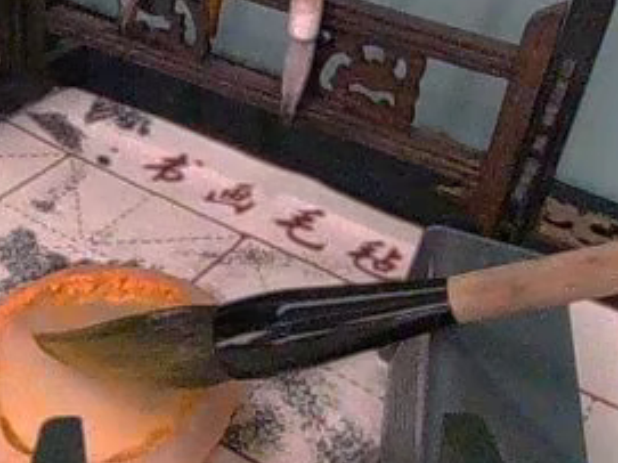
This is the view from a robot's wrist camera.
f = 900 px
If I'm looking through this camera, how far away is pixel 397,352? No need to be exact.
13 in
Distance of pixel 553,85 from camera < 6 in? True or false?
false
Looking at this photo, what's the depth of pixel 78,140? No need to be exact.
17 in
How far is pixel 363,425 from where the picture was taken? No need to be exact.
12 in
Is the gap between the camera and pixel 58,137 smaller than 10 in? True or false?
false
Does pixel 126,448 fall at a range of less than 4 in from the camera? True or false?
false
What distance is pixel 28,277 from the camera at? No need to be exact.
14 in
